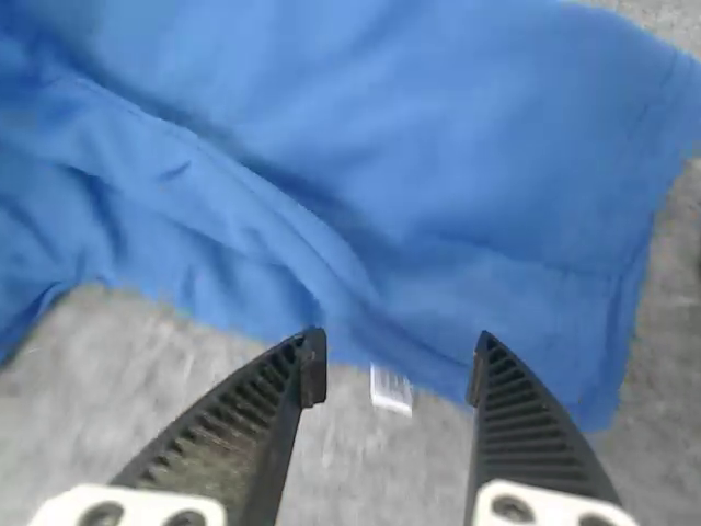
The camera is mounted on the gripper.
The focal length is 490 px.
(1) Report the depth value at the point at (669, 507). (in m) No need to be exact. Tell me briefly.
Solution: Roughly 0.19 metres.
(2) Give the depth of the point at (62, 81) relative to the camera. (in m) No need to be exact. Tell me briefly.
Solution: About 0.17 metres.
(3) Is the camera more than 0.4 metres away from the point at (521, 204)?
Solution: No.
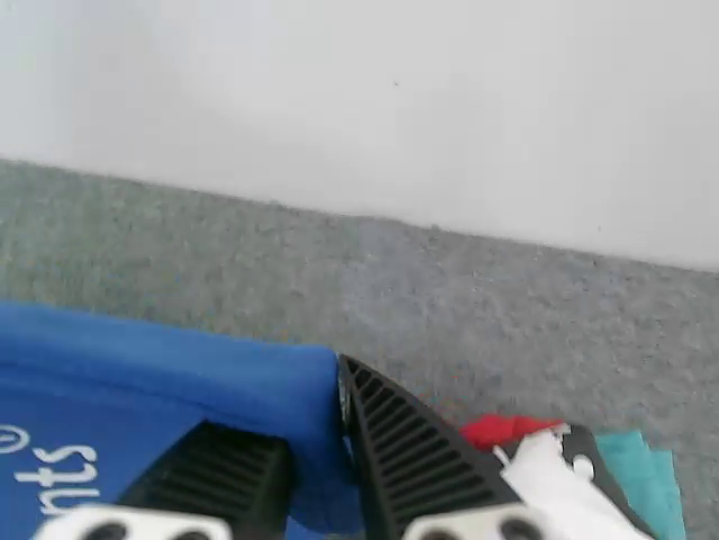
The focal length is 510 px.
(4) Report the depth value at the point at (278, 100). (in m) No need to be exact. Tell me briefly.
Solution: Roughly 0.40 metres.
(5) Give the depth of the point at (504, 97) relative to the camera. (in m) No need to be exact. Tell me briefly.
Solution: About 0.40 metres.
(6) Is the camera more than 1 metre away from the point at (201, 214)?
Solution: No.
